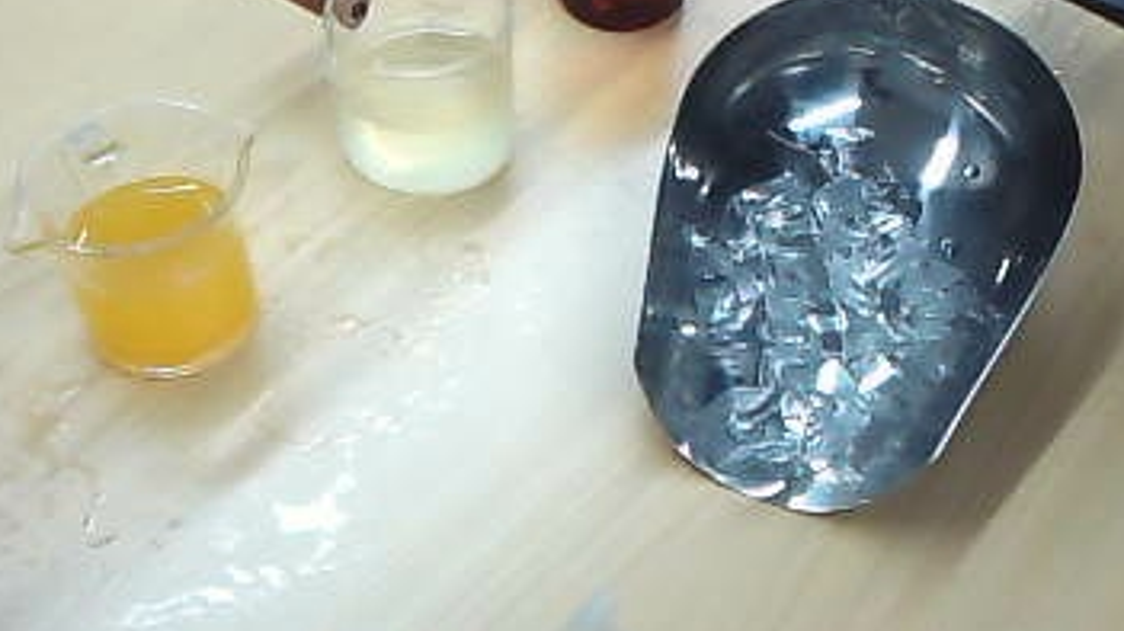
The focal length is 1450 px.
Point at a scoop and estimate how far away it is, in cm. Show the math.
Location: (866, 219)
Opposite edges: (683, 90), (1048, 262)
Span in the image = √((1048 − 683)² + (262 − 90)²) = 403 px
True span ≈ 12.3 cm
Distance from the camera = focal length × true span ÷ span in the image = 1450 × 12.3 ÷ 403 = 44.3 cm
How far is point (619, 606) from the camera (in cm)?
38.2
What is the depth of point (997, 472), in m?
0.414
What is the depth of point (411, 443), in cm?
41.4
